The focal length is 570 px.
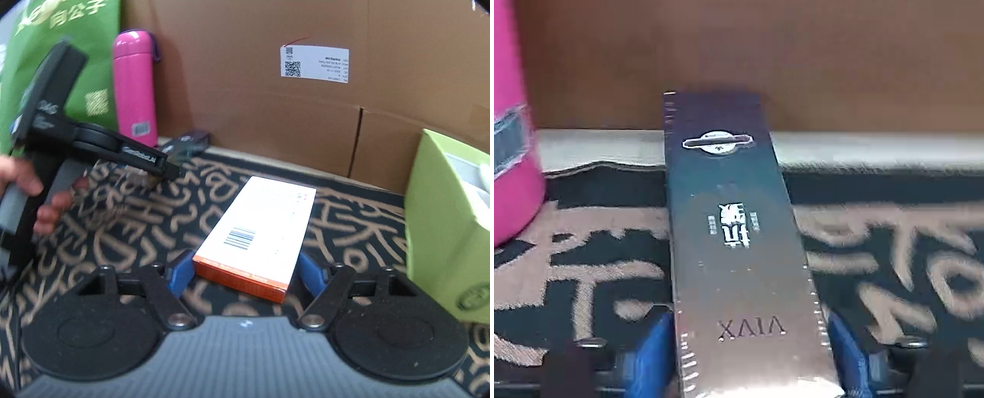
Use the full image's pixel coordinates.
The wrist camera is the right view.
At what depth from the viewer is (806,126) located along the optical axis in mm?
238

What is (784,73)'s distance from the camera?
0.221 metres

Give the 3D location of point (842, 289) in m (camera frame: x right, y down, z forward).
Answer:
(0.033, 0.029, 0.178)

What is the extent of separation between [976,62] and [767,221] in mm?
118

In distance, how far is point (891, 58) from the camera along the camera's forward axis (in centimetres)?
21.5

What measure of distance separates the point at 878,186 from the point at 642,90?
3.99 inches

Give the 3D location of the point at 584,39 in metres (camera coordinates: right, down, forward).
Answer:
(-0.060, -0.062, 0.209)

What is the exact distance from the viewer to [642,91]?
226 mm

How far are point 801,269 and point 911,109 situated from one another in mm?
110

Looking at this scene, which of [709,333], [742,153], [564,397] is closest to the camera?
[564,397]

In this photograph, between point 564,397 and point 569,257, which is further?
point 569,257

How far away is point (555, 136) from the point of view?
0.235 m

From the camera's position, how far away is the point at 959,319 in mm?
169

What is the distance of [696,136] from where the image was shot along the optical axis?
19.9 centimetres

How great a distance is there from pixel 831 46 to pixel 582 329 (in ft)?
0.450

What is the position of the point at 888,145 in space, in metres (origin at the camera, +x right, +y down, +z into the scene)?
(0.064, -0.023, 0.236)

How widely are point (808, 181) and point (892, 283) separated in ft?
0.184

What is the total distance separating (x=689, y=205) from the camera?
175 millimetres

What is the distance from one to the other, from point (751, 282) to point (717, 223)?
0.024m

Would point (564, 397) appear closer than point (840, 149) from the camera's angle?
Yes

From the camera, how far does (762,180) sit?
0.183m

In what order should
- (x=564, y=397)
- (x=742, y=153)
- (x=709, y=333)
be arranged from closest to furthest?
(x=564, y=397), (x=709, y=333), (x=742, y=153)

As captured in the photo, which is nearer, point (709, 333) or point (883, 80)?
point (709, 333)
